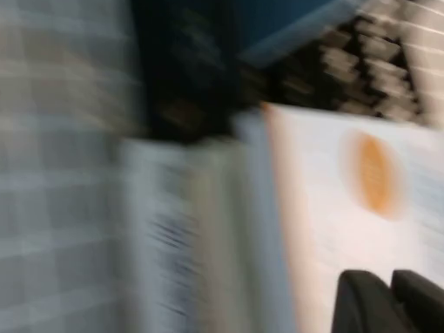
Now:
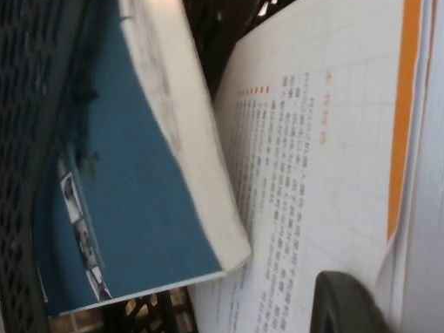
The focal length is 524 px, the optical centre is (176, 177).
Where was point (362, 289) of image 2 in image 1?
on the gripper
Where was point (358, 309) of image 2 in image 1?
on the gripper
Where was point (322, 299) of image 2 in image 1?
on the gripper
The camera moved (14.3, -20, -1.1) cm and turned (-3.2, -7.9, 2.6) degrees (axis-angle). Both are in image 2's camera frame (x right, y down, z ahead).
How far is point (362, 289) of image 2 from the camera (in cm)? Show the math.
Match in image 1: it moves with the camera, so can't triangulate
Depth ≈ 10.6 cm
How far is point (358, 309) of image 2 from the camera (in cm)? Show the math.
Match in image 1: it moves with the camera, so can't triangulate
Depth ≈ 9.1 cm
